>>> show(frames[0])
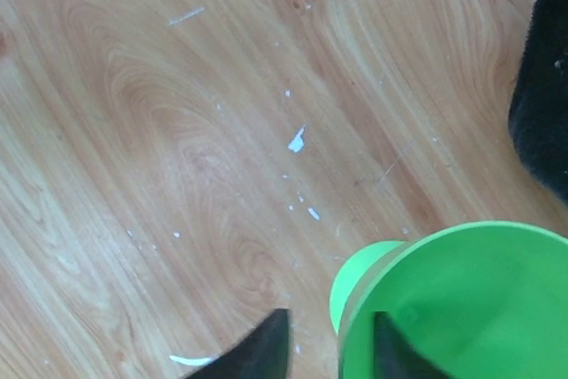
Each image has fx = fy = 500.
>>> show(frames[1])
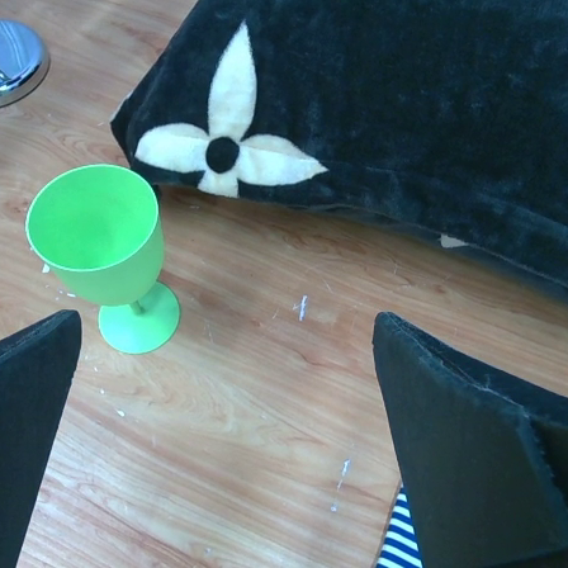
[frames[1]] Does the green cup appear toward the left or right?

Left.

